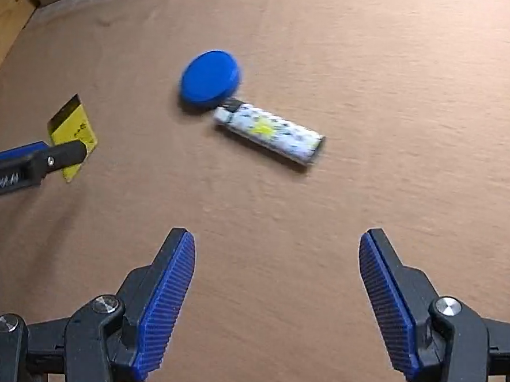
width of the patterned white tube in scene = 23mm
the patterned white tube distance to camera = 235mm
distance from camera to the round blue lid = 271mm
